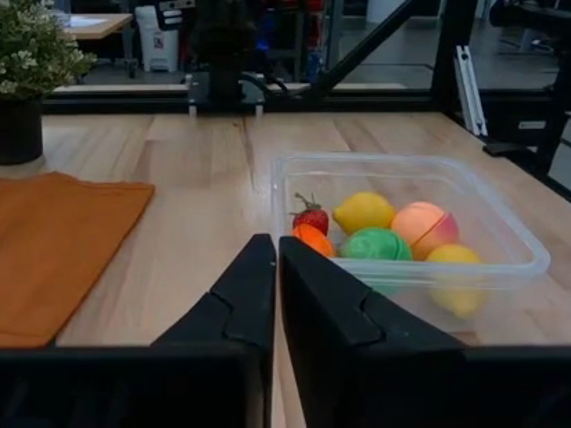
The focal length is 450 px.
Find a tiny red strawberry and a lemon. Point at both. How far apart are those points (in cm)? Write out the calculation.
Tiny red strawberry: at (313, 218), depth ~ 36.7 cm
Lemon: at (366, 211), depth ~ 37.7 cm
Offset across the image ~ 4.6 cm
Depth offset = 37.7 - 36.7 = 1.0 cm
Total distance = sqrt(offset across the image**2 + depth offset**2) = sqrt(4.6**2 + 1.0**2) = 4.7 cm
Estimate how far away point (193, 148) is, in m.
0.61
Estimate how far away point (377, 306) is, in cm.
6.9
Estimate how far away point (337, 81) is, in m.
0.74
